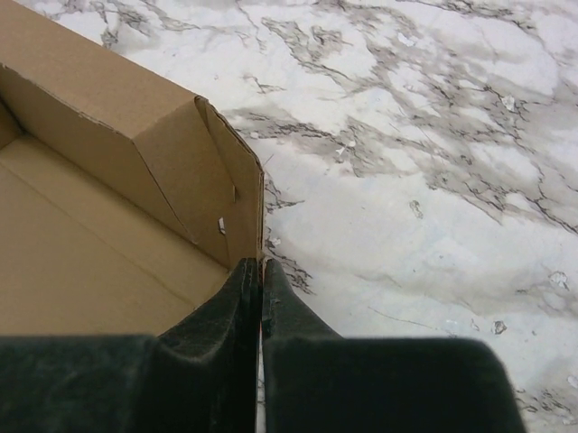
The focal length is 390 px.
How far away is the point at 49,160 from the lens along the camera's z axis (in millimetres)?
272

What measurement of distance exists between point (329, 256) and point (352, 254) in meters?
0.01

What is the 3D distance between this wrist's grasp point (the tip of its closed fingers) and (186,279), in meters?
0.10

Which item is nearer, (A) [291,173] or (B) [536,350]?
(B) [536,350]

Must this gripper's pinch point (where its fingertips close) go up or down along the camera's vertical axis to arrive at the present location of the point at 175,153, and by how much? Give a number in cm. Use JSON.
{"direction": "up", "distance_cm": 4.0}

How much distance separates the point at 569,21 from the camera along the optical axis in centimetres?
29.0

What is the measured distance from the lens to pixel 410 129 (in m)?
0.26

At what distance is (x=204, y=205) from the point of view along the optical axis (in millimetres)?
152

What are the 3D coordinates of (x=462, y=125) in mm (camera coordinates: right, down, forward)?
(115, -60, 262)

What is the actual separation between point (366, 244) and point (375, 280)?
2.2 cm

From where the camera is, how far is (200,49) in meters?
0.30

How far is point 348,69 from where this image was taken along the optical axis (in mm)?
287

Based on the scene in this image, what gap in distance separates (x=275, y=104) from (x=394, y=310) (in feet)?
0.53

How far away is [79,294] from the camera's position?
0.23 metres

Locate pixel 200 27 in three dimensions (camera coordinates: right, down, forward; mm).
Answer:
(-71, -153, 313)

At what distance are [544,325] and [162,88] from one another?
221 mm

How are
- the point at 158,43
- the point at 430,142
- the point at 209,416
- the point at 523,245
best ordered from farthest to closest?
the point at 158,43 → the point at 430,142 → the point at 523,245 → the point at 209,416

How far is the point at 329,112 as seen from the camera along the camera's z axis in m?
0.27

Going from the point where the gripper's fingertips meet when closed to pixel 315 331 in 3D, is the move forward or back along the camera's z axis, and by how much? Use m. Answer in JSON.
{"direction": "back", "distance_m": 0.069}

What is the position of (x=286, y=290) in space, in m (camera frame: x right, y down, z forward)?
(-0.001, 0.021, 0.110)

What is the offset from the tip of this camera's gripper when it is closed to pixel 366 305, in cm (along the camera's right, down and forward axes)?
(5.3, 3.0, 7.3)

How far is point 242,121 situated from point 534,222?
196 mm

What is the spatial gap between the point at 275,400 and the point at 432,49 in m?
0.31

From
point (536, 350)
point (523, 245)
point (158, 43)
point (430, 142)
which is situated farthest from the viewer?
point (158, 43)

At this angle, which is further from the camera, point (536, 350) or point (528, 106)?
point (528, 106)

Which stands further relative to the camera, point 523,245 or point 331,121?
point 331,121

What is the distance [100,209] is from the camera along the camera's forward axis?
25.5cm
